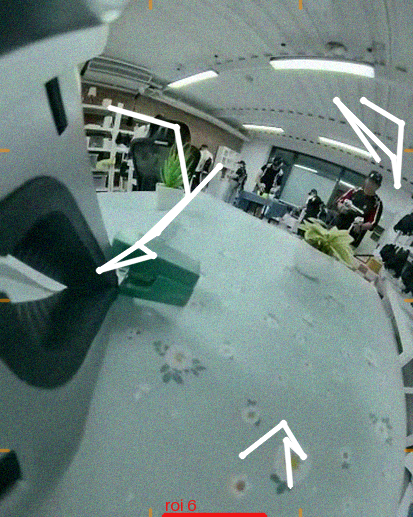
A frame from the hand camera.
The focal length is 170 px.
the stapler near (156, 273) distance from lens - 107 millimeters
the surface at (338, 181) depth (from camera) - 4749 millimeters
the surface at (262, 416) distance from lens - 62 millimeters
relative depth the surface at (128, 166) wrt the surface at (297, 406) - 2271 millimeters
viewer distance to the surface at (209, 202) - 537 millimeters
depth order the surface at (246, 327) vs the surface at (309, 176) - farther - the surface at (309, 176)
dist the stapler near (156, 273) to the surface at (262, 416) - 102 millimeters
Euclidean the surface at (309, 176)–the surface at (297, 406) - 7000 millimeters
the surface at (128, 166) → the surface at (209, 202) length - 2466 millimeters
